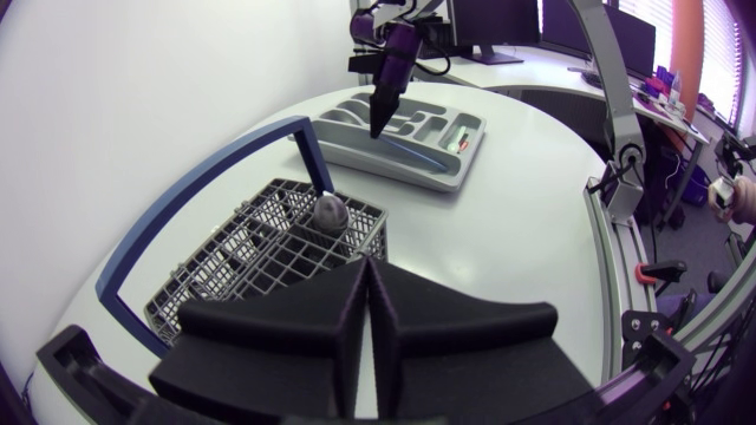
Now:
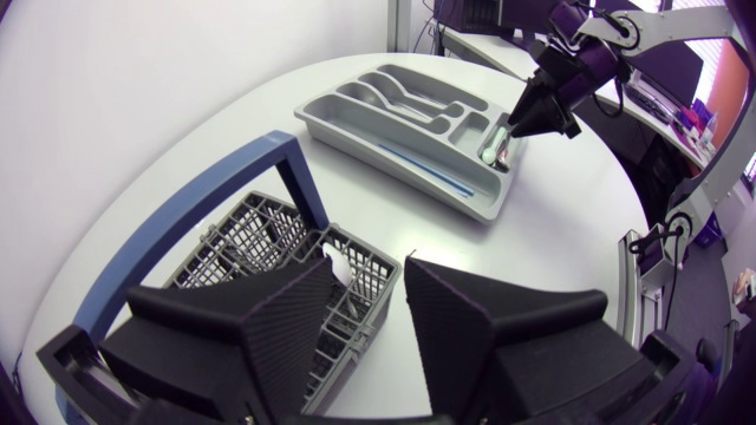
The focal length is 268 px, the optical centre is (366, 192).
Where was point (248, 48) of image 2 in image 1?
[241, 93]
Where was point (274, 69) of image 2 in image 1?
[264, 110]
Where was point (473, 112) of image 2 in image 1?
[433, 116]
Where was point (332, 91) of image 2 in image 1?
[316, 118]
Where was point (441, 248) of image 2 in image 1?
[416, 214]
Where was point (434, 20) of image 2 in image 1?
hidden
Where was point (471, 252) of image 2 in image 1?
[441, 215]
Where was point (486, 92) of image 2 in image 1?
[450, 103]
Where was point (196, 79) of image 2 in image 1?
[199, 120]
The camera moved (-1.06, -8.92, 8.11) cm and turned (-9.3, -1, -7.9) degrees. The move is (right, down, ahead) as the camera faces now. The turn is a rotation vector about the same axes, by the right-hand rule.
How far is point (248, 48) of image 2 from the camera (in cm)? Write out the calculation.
In image 1: (241, 93)
Lens distortion: too large to triangulate
Depth by eye ≈ 57.8 cm
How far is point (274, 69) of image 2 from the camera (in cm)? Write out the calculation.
In image 1: (264, 110)
Lens distortion: too large to triangulate
Depth by eye ≈ 68.8 cm
